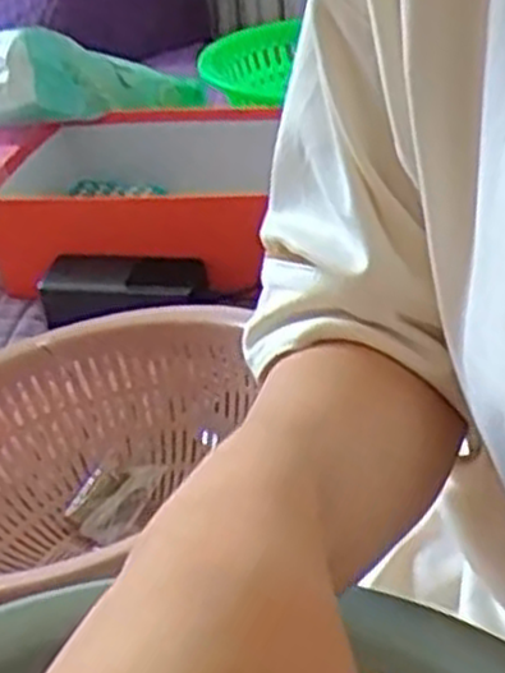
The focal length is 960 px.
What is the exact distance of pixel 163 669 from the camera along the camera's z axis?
0.471 ft

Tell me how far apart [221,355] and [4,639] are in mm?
385

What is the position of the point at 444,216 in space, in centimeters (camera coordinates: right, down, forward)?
(5.5, -3.4, 27.2)

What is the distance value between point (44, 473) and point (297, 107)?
0.42 metres

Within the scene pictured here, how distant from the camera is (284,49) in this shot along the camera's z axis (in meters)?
1.11

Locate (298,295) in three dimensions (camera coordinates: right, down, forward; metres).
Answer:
(0.016, -0.014, 0.332)

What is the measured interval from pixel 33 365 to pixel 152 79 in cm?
42.4

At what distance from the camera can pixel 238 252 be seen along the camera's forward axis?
78.8 cm

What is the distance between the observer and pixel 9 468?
0.68 metres

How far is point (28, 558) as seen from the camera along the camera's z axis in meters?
0.64

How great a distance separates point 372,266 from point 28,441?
0.44 meters

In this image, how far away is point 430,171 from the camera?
0.878ft

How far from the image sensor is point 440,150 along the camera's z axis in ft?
0.86

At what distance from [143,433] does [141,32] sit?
933mm

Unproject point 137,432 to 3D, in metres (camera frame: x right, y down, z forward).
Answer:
(-0.080, 0.068, 0.686)

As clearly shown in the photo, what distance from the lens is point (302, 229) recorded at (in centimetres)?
33.0

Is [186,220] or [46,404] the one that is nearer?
[46,404]

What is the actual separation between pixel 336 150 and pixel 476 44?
6.7cm

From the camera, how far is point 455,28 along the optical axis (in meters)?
0.25
